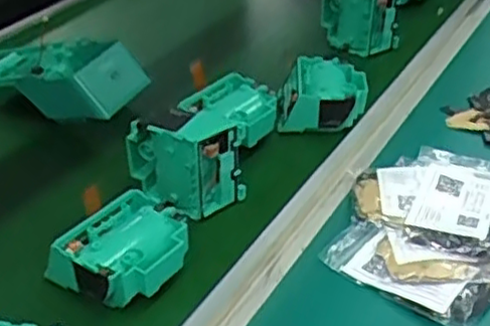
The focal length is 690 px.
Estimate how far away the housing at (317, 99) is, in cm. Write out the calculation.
Endpoints: (280, 93), (368, 93)
Real size ≈ 8.0 cm
Size in pixels = 368 − 280 = 88 px
Distance = focal length × real size / size in pixels = 690 × 8.0 / 88 = 62.7 cm
